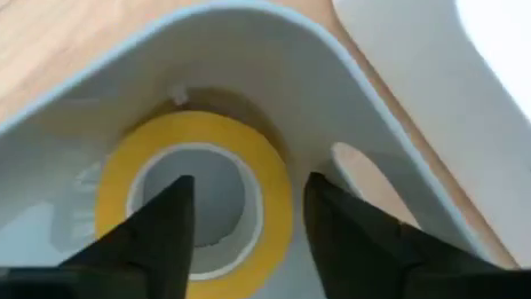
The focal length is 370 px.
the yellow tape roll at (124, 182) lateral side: left
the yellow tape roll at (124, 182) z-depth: 4.5 in
